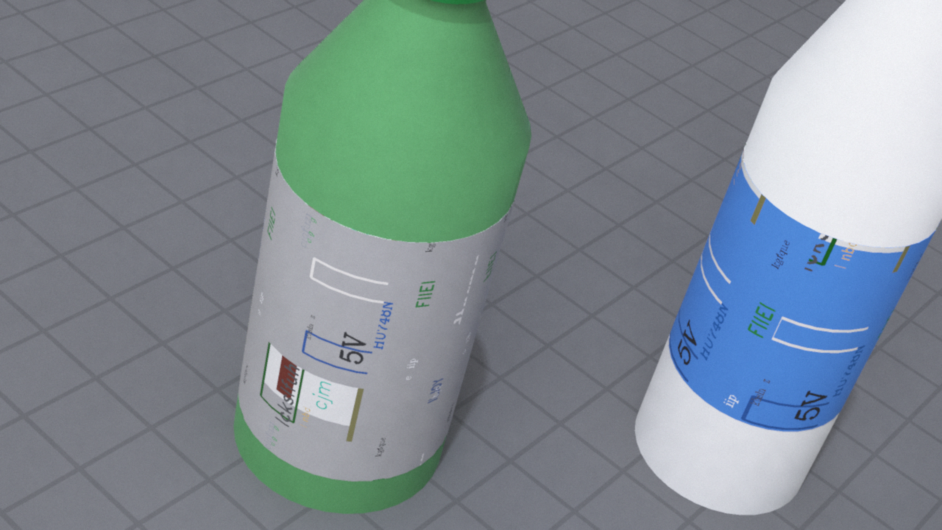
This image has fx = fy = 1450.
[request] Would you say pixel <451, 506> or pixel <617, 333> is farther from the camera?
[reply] Pixel <617, 333>.
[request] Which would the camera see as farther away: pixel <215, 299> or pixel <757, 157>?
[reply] Pixel <215, 299>.
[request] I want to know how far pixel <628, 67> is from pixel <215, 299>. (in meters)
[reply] 0.266 metres.
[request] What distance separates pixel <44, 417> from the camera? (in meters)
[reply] 0.445 metres.
